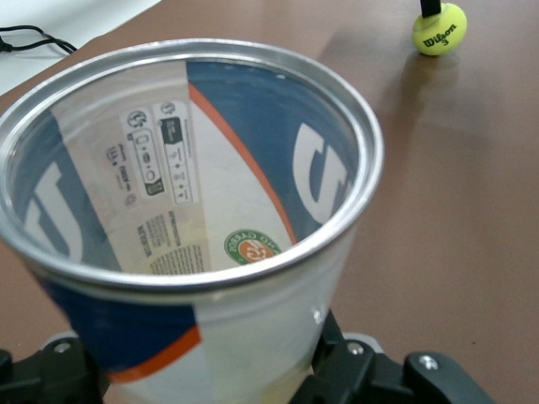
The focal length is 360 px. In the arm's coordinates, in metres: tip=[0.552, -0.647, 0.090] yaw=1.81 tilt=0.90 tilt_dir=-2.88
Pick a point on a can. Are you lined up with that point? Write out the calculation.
Can: at (183, 207)
Going straight down, the gripper lands at: (231, 384)
Offset right in the image ≈ -0.015 m
Offset up in the image ≈ 0.038 m
Image right, in the arm's axes = (cos(yaw), sin(yaw)) = (cos(1.81), sin(1.81)) = (-0.237, 0.972)
Image up, in the arm's axes = (-sin(yaw), cos(yaw)) = (-0.972, -0.237)
Move = offset right × image right + offset up × image up = -0.015 × (-0.237, 0.972) + 0.038 × (-0.972, -0.237) = (-0.033, -0.024) m
Goal = tip + move = (0.552, -0.647) + (-0.033, -0.024) = (0.519, -0.671) m
Length of the move = √((-0.033)² + (-0.024)²) = 0.041 m
Lined up (within 0.02 m)? 0.041 ≥ 0.02, so no
